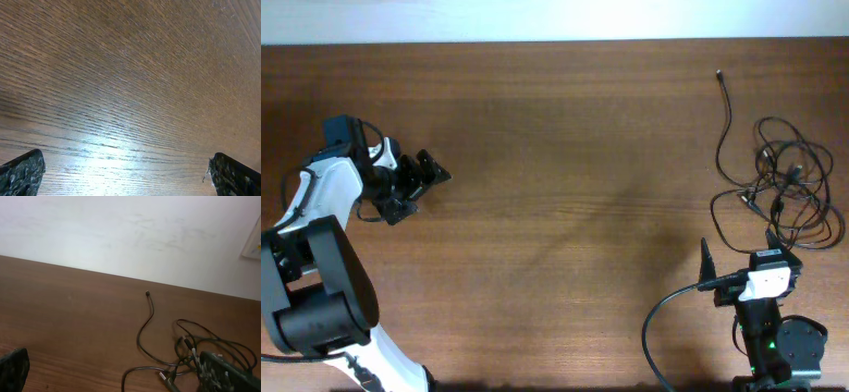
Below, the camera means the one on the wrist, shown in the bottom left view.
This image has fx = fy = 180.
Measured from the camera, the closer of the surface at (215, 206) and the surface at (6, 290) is the surface at (6, 290).
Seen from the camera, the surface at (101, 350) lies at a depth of 0.318 m.
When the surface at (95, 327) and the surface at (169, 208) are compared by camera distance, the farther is the surface at (169, 208).
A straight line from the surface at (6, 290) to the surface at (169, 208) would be 0.506 m long.
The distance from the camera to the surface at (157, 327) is 0.408 m.
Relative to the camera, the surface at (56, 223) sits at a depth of 0.556 m.
